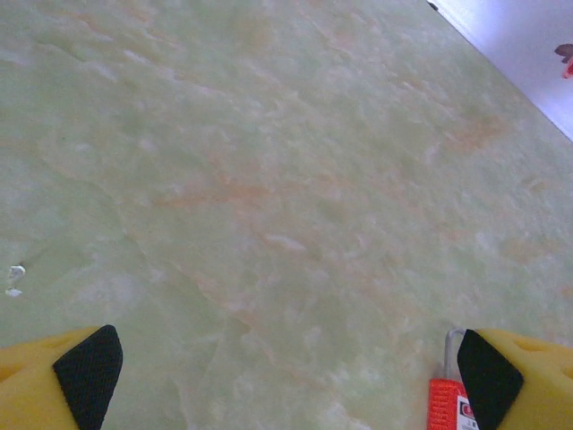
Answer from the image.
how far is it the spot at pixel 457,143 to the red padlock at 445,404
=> roughly 0.266 m
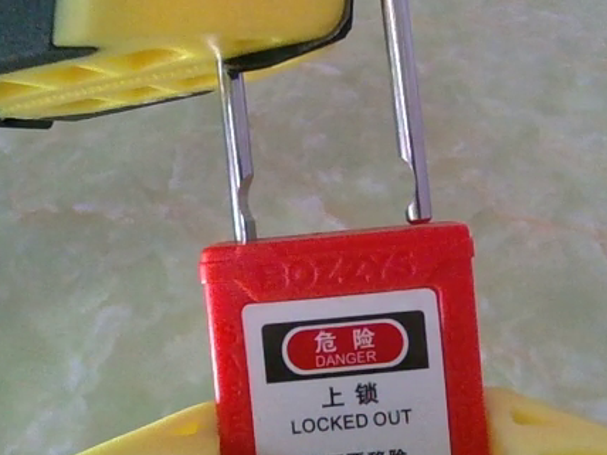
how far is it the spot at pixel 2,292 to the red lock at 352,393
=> roughly 0.292 m
